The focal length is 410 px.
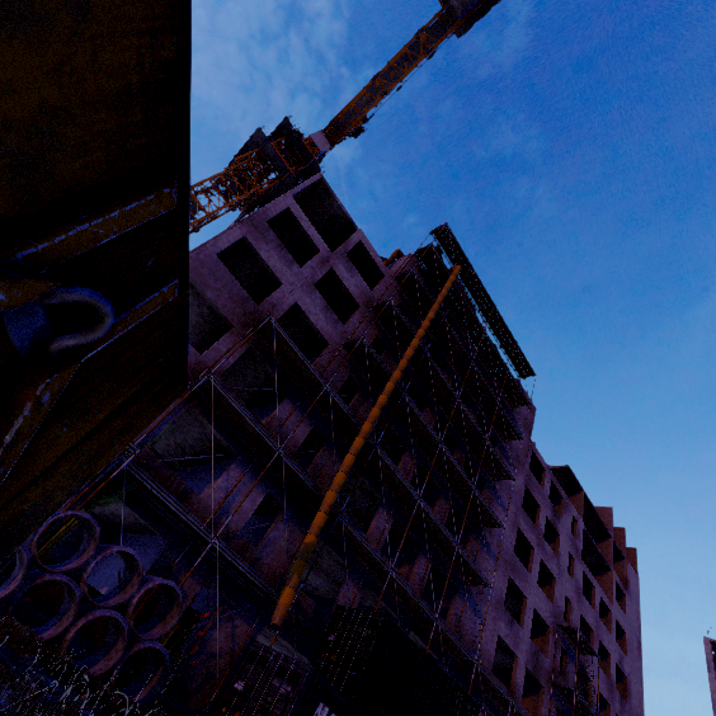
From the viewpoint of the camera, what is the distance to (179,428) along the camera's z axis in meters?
18.5

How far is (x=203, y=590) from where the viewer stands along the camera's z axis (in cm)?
1833

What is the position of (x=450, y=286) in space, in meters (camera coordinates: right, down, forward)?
(6.28, -4.93, 28.40)

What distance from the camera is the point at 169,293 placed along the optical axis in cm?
131

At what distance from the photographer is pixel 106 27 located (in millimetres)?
763

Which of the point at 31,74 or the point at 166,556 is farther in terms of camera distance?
the point at 166,556

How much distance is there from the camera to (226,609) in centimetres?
1435

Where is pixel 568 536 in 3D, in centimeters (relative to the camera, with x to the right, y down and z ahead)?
(1918, 1636, 3708)

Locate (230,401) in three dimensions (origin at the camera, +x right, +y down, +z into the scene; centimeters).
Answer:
(-477, 163, 1494)

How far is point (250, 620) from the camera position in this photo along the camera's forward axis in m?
14.9

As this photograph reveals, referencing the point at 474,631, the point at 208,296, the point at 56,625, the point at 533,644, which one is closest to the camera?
the point at 56,625

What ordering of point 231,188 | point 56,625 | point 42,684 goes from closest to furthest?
1. point 42,684
2. point 56,625
3. point 231,188

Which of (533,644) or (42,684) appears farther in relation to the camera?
(533,644)

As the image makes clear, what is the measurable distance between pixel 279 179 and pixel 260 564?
111 ft

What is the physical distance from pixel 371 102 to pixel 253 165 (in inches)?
616

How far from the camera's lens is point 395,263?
31254 mm

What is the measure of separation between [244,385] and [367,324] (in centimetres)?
817

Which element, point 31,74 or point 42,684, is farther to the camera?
point 42,684

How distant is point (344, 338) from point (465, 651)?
57.3 ft

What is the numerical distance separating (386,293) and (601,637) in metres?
36.9

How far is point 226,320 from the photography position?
58.9 ft

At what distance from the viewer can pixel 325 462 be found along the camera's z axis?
19.5m

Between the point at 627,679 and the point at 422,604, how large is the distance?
114 ft
